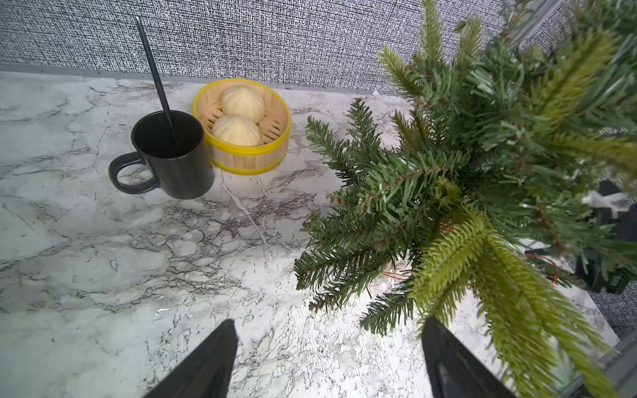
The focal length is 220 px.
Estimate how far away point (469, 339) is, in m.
0.39
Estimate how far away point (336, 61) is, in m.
0.56
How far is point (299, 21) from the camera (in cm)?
47.1
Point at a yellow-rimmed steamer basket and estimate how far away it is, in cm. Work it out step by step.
Position in the image: (248, 161)
Edges: (227, 79), (265, 171)
Span in pixels = √((265 − 227)² + (171 − 79)²) = 100 px
Real span ≈ 17.1 cm
Distance = focal length × real span ÷ span in pixels = 220 × 17.1 ÷ 100 = 37.6 cm
